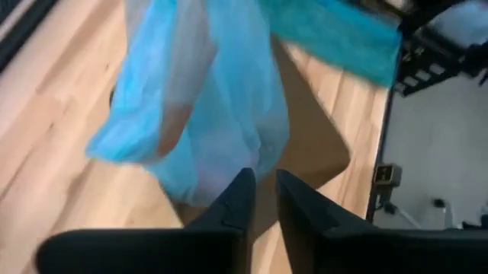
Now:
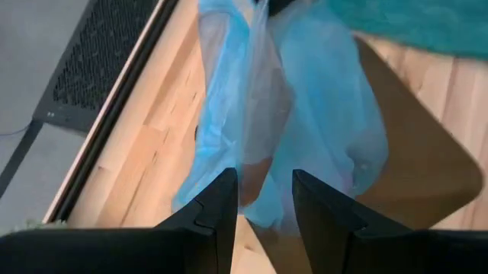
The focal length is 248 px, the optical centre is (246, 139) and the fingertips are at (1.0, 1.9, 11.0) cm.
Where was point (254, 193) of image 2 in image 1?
[170, 144]
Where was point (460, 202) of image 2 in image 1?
[335, 171]
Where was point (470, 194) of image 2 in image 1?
[341, 167]
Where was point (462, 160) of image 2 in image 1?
[337, 144]
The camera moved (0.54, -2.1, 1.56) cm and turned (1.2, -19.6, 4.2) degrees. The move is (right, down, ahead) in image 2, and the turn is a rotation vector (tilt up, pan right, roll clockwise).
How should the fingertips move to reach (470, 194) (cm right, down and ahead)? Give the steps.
In image 1: (341, 167)
Lens distortion: small
Without the rotation = (341, 167) rotated by (-1.2, 19.6, -4.2) degrees = (461, 167)
Shift in y = 167 - 194 = -27 px
Pixels from centre = 167 - 139 = 28 px
Depth = (focal length * move down - pixels from centre * move ahead) / shift = (248 * (-2.1) - 28 * 1.56) / (-27) = (-520.8 - 43.68) / (-27) = -564.48 / (-27) = 20.9 cm
Right of the camera ~ 19.2 cm
Down from the camera ~ 4.7 cm
From the fingertips = (right, down, depth) - fingertips = (19.2, 4.7, 20.9) - (1.0, 1.9, 11.0) = (18.2, 2.8, 9.9) cm
Between the fingers? no
